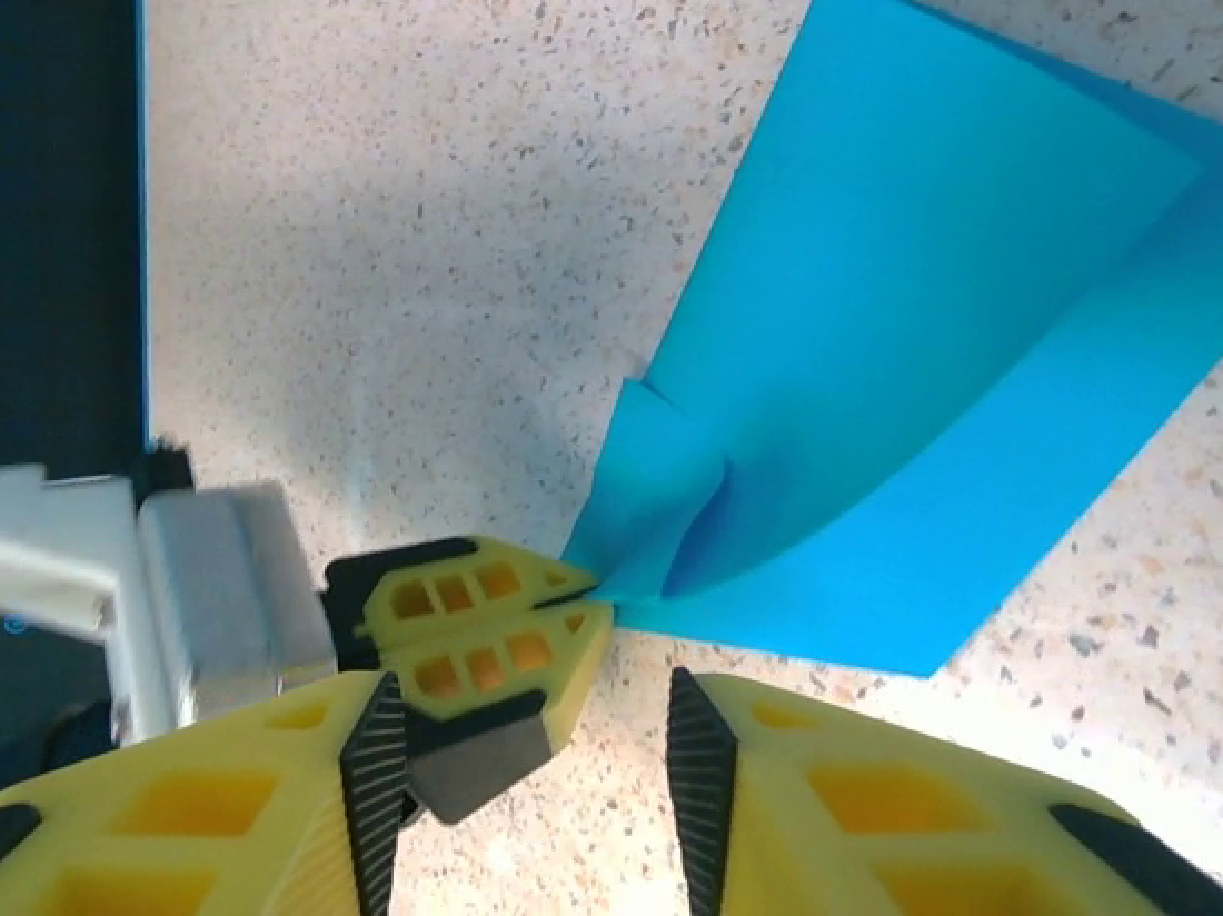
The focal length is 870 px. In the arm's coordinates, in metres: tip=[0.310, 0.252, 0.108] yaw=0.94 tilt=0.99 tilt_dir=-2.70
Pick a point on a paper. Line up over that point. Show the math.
Paper: pixel (957, 294)
Where the gripper would land: (987, 567)
Offset right in the picture: about -0.004 m
Offset up in the picture: about 0.048 m
Picture right, in the arm's axes = (cos(yaw), sin(yaw)) = (cos(0.94), sin(0.94)) = (0.590, 0.808)
Picture up, in the arm's axes = (-sin(yaw), cos(yaw)) = (-0.808, 0.590)
Move = offset right * picture right + offset up * picture up = -0.004 * (0.590, 0.808) + 0.048 * (-0.808, 0.590) = (-0.041, 0.025) m
Target = tip + move = (0.310, 0.252) + (-0.041, 0.025) = (0.269, 0.277) m
Length of the move = sqrt((-0.041)^2 + 0.025^2) = 0.048 m
Lined up before the move (within 0.02 m)? 0.048 >= 0.02, so no
